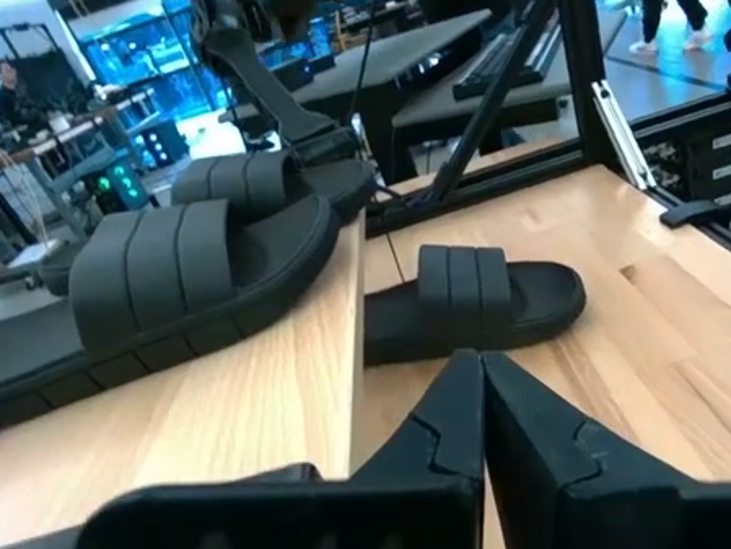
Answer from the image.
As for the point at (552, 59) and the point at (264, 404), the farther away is the point at (552, 59).
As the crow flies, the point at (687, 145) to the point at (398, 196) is 39.3 cm.
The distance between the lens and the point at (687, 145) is 64.8 cm.
